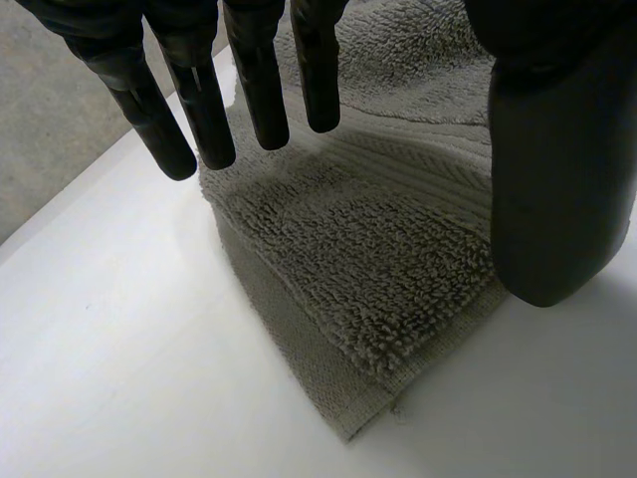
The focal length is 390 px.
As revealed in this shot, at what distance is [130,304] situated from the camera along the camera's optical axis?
215 mm

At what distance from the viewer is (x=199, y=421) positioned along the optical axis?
0.450ft

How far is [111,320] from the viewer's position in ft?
0.71

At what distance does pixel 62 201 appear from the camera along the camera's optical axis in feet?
1.71

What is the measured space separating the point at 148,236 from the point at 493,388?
0.764ft

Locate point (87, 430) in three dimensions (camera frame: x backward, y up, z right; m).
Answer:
(-0.165, -0.081, -0.099)

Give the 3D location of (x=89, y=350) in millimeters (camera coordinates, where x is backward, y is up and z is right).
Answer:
(-209, -58, -124)

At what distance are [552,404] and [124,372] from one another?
16.9 centimetres

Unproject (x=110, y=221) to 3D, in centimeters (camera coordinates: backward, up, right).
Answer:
(-33.1, 1.8, -17.8)

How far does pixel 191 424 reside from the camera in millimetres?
138

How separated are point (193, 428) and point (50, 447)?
0.09 m

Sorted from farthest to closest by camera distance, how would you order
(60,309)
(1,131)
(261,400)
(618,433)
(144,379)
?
(1,131) → (60,309) → (144,379) → (261,400) → (618,433)

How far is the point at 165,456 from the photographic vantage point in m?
0.13

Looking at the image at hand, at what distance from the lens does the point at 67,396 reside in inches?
7.51

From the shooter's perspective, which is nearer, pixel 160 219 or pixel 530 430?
pixel 530 430

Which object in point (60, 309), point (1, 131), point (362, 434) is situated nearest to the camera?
point (362, 434)

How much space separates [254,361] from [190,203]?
0.15m

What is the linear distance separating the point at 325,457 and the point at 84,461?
0.11 meters

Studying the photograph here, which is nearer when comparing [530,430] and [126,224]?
[530,430]

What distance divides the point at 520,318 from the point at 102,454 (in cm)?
15.9

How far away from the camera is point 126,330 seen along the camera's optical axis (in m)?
0.20

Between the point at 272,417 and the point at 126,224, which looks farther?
the point at 126,224

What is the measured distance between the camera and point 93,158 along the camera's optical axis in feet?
1.98
